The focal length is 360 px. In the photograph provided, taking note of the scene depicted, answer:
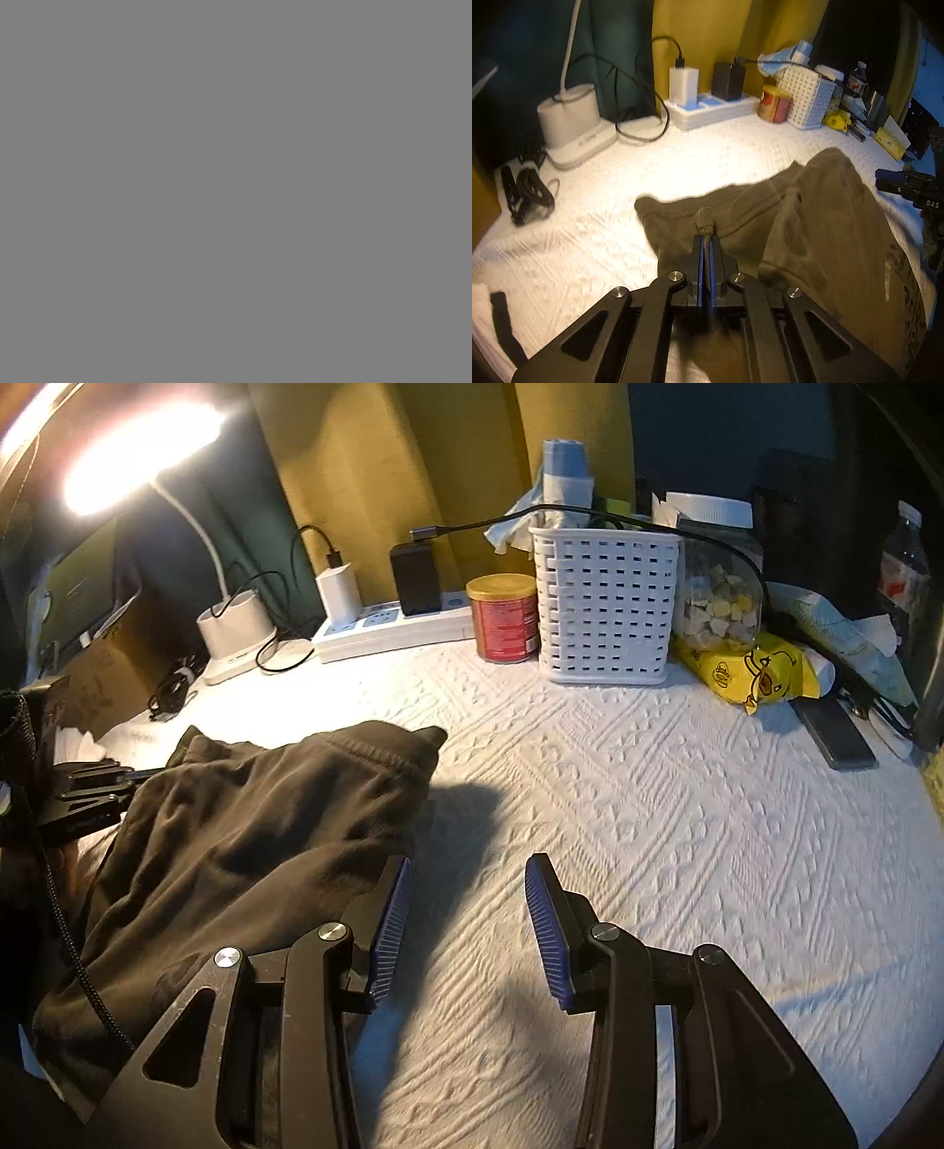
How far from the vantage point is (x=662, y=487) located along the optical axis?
0.19m

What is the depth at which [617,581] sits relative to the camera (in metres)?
0.19

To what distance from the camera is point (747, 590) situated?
17.2cm

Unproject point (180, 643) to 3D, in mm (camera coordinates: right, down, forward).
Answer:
(-440, -191, 402)

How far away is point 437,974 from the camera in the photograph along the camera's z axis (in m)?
0.14

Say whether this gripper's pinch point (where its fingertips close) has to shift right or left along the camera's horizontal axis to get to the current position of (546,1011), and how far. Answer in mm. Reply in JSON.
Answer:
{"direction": "right", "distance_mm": 30}

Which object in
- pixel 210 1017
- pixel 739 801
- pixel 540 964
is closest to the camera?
pixel 210 1017

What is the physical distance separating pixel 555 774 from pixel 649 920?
9.6 centimetres

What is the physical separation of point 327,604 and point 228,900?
0.932 ft

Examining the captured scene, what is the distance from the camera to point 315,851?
14.0cm

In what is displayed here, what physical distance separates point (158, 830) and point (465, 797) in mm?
200

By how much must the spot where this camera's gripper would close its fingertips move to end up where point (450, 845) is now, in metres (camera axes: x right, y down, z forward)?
(-0.010, 0.002, 0.049)

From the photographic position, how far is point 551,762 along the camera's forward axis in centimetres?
20.7

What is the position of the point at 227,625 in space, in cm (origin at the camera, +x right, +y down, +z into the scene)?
(-29.1, -17.4, 34.6)

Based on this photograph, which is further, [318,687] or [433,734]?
[318,687]

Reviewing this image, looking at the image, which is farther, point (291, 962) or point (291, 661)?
point (291, 661)

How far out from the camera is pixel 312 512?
0.28m

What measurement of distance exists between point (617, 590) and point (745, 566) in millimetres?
98

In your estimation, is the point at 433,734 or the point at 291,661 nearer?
the point at 433,734

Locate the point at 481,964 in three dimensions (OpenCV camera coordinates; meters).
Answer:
(0.006, 0.082, 0.136)

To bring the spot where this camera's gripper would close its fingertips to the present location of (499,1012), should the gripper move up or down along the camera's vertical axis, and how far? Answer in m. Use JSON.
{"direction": "down", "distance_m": 0.061}

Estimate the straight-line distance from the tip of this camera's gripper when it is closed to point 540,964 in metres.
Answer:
0.05

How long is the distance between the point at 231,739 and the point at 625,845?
312 millimetres

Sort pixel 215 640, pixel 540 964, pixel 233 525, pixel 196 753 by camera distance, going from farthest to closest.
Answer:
pixel 215 640 → pixel 233 525 → pixel 196 753 → pixel 540 964

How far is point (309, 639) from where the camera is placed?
0.39 m

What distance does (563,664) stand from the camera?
245mm

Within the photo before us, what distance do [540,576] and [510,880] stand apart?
0.18 metres
